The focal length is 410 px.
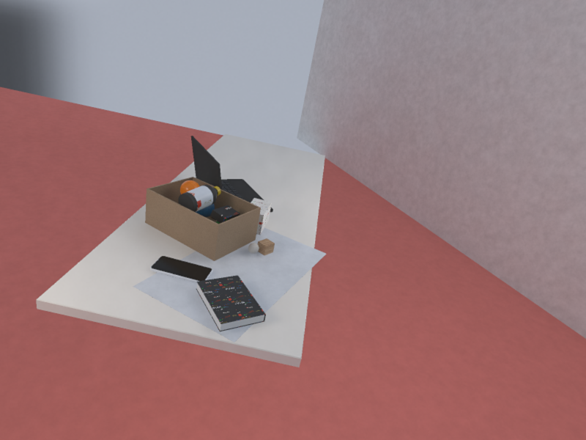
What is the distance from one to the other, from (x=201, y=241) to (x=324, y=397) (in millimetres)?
1167

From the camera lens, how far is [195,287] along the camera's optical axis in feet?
3.53

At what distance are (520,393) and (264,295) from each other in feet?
6.21

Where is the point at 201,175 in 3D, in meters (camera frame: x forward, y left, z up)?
(1.613, 0.358, 0.174)

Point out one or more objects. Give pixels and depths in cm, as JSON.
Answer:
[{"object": "phone", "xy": [181, 269], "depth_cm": 112.4}, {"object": "block", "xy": [266, 246], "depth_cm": 127.3}, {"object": "box", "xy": [224, 213], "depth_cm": 125.0}, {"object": "bottle", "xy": [199, 197], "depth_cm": 124.8}]

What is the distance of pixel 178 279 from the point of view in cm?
109.7

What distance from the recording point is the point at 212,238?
46.59 inches

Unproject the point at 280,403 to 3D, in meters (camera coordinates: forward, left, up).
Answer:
(1.885, 0.059, -0.842)

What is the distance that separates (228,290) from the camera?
1057mm

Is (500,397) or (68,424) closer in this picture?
(68,424)

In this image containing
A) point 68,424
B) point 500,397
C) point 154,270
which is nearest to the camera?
point 154,270

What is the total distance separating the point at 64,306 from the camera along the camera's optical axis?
0.93 m

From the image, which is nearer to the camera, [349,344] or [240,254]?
[240,254]

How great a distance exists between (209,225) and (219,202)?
237mm

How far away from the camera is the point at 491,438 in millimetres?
1933

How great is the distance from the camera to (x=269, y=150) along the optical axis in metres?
2.33

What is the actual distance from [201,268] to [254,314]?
9.64 inches

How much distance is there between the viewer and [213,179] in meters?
1.47
